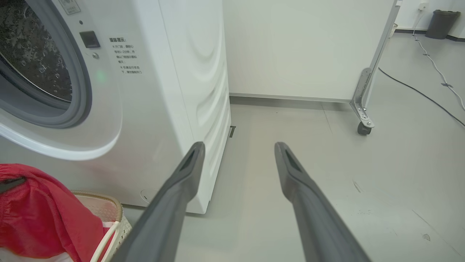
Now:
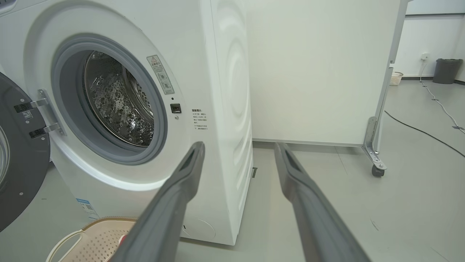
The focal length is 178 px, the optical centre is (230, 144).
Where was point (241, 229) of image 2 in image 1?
[214, 196]
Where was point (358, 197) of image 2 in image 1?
[340, 157]
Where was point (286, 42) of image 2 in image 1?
out of view
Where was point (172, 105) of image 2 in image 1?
[83, 35]
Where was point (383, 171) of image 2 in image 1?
[369, 129]
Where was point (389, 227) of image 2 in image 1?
[370, 190]
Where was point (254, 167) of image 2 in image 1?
[232, 126]
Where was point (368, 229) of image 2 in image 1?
[348, 192]
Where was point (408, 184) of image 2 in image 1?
[393, 144]
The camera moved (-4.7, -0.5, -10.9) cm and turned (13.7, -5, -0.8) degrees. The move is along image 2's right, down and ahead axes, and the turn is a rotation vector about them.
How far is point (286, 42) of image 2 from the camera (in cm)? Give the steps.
Match in image 1: out of view, so can't triangulate
Depth by eye ≈ 78.0 cm
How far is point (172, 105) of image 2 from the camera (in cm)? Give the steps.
Match in image 1: (83, 35)
Lens distortion: too large to triangulate
Depth by eye ≈ 38.4 cm
